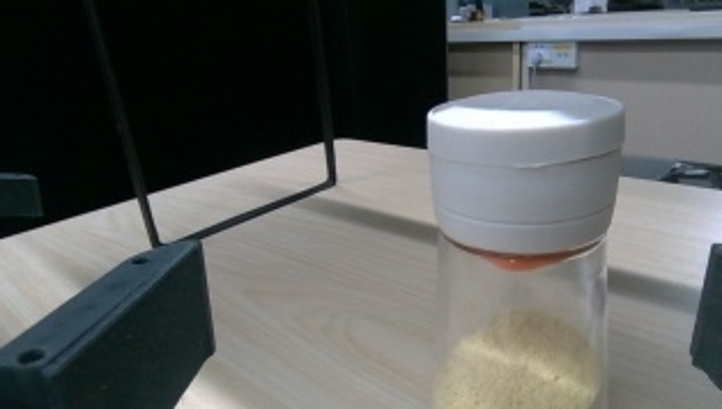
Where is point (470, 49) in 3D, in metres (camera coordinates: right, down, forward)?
(0.407, -0.574, 1.841)

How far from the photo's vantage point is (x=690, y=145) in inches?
54.44

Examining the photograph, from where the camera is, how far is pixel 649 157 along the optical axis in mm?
1483

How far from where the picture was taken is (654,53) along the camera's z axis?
4.539 ft

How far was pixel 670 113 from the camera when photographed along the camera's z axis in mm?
1400

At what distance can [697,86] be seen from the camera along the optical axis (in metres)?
1.326

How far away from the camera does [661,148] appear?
1.446 metres

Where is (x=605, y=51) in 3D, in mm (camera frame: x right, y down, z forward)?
(750, -469, 1482)

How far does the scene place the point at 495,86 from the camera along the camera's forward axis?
5.947ft

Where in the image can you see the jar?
(525, 292)

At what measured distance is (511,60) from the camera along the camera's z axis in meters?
1.732
